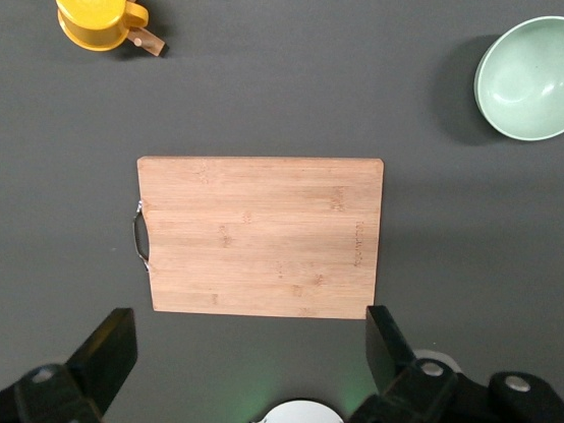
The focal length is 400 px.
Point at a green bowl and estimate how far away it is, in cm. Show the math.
Position in the image: (537, 76)
Edges: (537, 18), (537, 139)
Span in pixels = 139 - 18 = 121 px
True span ~ 13.4 cm
Depth = focal length * true span / span in pixels = 400 * 13.4 / 121 = 44.3 cm
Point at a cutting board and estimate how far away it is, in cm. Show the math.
Position in the image: (255, 235)
Edges: (148, 236), (378, 239)
Span in pixels = sqrt((378 - 148)**2 + (239 - 236)**2) = 230 px
True span ~ 32.5 cm
Depth = focal length * true span / span in pixels = 400 * 32.5 / 230 = 56.5 cm
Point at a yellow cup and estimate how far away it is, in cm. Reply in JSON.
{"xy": [96, 15], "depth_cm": 39.9}
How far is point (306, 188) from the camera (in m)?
0.529
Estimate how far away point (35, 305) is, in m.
0.622
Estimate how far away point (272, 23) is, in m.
0.486
